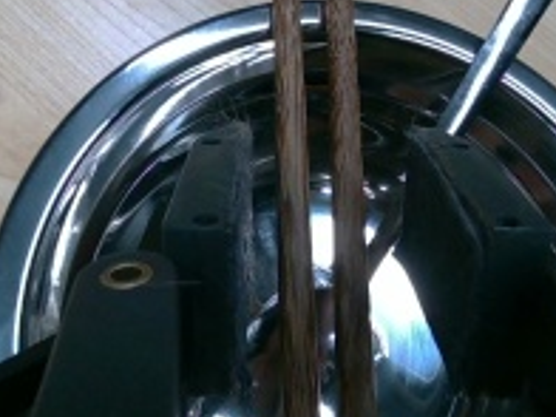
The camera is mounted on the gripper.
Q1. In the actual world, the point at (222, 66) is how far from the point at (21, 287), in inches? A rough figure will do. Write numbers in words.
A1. two inches

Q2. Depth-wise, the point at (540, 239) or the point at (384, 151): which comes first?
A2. the point at (540, 239)

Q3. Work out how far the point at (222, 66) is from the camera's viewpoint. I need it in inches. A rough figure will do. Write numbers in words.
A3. five inches

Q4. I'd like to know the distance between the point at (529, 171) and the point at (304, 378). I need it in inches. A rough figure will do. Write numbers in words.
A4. three inches

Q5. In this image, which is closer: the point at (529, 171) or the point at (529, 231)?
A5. the point at (529, 231)

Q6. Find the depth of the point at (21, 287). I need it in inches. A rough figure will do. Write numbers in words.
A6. four inches

